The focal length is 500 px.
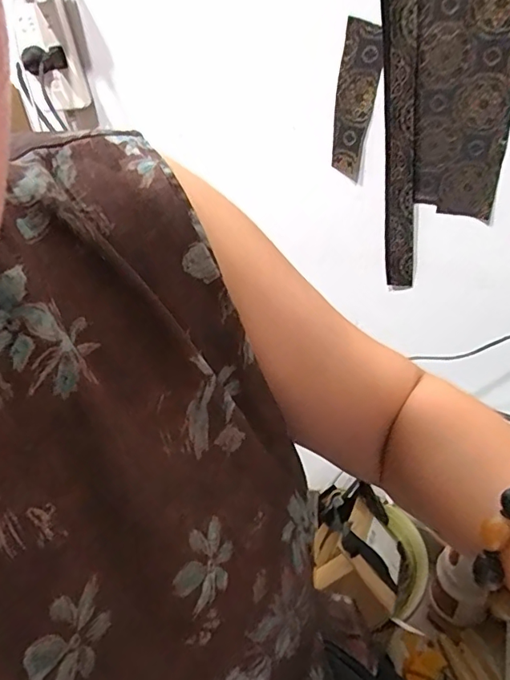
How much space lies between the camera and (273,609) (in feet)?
0.77

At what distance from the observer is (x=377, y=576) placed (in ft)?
2.52

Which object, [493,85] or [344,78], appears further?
[344,78]

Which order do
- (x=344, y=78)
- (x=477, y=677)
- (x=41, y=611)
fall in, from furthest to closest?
1. (x=477, y=677)
2. (x=344, y=78)
3. (x=41, y=611)

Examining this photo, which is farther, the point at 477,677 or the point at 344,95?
the point at 477,677

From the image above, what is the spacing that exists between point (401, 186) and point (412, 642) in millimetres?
862

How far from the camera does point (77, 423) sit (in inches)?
7.04

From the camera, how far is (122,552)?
0.19m

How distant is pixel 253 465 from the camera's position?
0.800 ft

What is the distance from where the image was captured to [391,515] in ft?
3.01

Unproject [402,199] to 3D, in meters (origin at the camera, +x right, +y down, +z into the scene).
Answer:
(0.191, -0.181, 0.649)

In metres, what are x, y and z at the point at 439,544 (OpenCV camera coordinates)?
(0.382, 0.422, 1.040)

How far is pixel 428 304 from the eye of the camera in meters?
0.72

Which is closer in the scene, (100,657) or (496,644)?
(100,657)

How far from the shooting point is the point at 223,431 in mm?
228

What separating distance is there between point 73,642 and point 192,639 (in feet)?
0.17

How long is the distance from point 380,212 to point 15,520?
23.92 inches

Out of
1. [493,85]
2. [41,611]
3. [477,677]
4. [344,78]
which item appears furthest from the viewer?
[477,677]

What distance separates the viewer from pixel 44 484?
0.17 m

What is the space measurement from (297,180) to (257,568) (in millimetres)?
582

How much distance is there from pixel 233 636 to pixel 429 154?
0.57 metres

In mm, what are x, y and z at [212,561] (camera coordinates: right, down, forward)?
(-18, 95, 216)
